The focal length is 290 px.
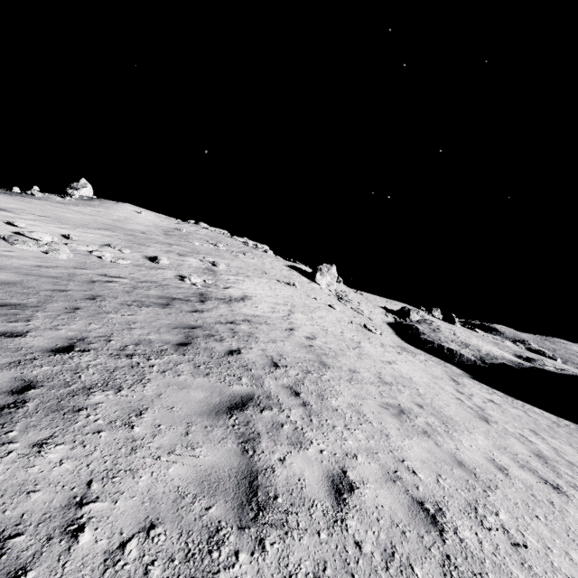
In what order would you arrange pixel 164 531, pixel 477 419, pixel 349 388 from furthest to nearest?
1. pixel 477 419
2. pixel 349 388
3. pixel 164 531

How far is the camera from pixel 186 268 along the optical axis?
1880 centimetres

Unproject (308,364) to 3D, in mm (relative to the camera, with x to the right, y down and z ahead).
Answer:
(540, 2098, 8039)

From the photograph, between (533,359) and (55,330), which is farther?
(533,359)

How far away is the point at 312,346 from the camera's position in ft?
34.6

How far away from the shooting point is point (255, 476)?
324cm

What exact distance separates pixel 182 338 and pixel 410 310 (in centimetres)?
3914

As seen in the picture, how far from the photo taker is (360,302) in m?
37.9

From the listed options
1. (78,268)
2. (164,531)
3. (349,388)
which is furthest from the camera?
(78,268)

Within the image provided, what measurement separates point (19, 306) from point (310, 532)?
745 centimetres

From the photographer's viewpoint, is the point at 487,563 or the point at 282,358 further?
the point at 282,358

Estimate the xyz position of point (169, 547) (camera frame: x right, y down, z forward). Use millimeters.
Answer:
(-932, 2014, 2250)

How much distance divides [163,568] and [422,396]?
8.49 m

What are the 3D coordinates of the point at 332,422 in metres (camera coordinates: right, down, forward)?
(0.76, 2.30, 4.99)

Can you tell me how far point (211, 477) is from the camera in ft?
10.0

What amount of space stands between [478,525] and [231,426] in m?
3.31

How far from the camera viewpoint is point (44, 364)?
169 inches

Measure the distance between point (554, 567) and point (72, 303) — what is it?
10.0m

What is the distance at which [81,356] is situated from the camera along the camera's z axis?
4824 mm

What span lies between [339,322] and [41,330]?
1790 cm

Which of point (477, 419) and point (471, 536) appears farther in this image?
point (477, 419)

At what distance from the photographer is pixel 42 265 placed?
10891 millimetres

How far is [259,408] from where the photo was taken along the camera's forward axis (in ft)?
15.5
